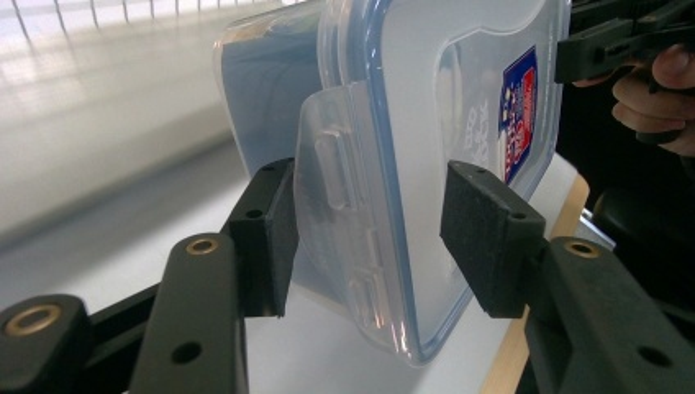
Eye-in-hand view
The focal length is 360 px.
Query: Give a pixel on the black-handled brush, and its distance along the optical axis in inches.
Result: I can't tell, because I don't see any black-handled brush.
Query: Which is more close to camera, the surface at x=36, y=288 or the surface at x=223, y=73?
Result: From the camera's viewpoint, the closer of the surface at x=36, y=288 and the surface at x=223, y=73 is the surface at x=223, y=73.
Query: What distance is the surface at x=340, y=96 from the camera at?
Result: The estimated depth of the surface at x=340, y=96 from the camera is 3.8 inches.
